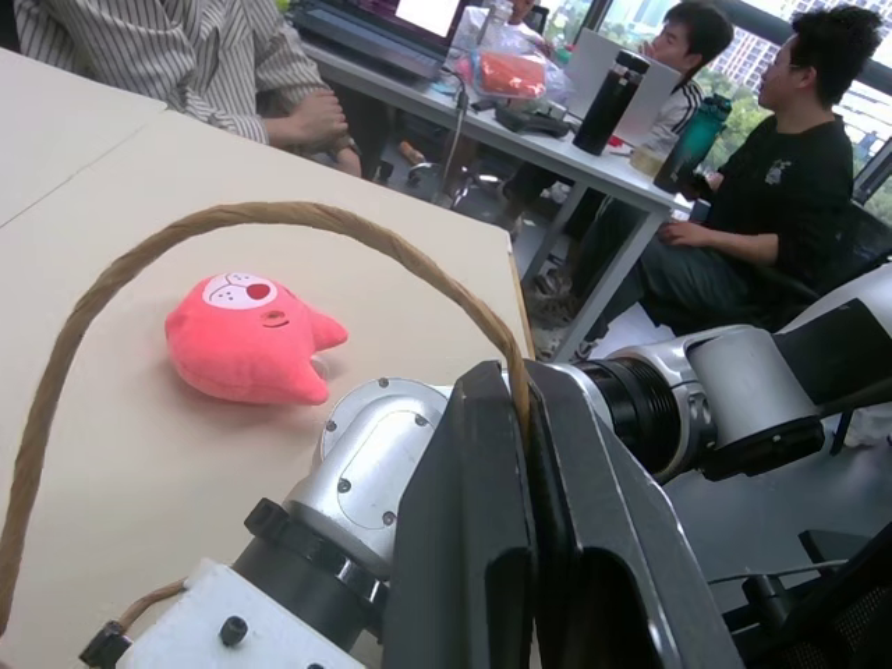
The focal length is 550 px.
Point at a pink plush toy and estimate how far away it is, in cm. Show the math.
Location: (243, 337)
Opposite edges: (170, 315), (310, 360)
Size in the image = sqrt((310 - 170)^2 + (360 - 315)^2) = 147 px
Actual size ≈ 8.3 cm
Distance = focal length * actual size / size in the image = 550 * 8.3 / 147 = 31.1 cm
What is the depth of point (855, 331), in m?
0.266
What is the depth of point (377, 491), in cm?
18.2
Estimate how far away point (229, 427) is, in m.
0.331
